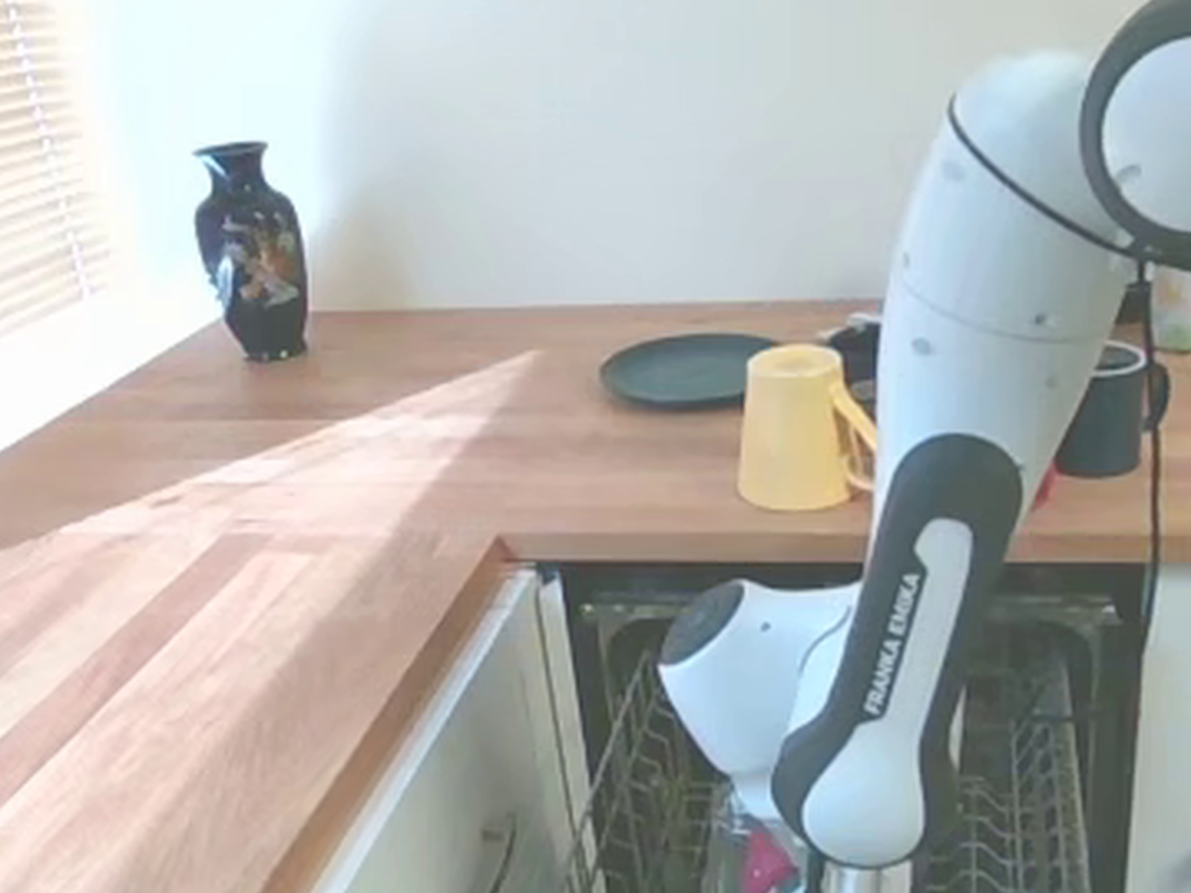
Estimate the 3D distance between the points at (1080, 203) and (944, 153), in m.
0.073
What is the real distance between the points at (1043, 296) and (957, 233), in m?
0.049
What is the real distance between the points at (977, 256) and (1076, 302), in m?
0.051
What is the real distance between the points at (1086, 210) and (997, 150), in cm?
4.8
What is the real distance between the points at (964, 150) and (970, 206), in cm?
2.7
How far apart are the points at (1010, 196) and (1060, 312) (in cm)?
5.9
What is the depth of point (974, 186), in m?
0.595
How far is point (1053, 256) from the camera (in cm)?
58.9
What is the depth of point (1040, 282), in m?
0.595
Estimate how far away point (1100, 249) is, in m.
0.592
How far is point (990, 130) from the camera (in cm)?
58.7
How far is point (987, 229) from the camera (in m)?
0.594
